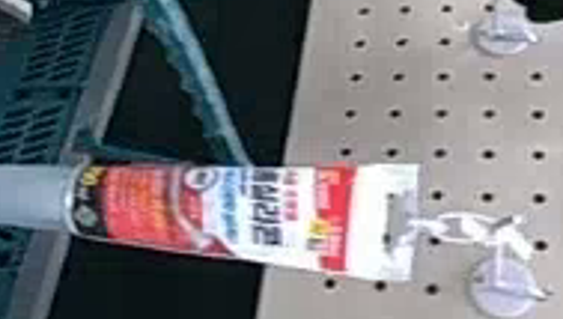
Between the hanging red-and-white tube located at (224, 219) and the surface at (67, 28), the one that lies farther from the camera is the surface at (67, 28).
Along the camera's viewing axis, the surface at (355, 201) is 0.284 m out.
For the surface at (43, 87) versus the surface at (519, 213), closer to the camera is the surface at (519, 213).
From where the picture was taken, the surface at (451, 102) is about 0.417 m away.
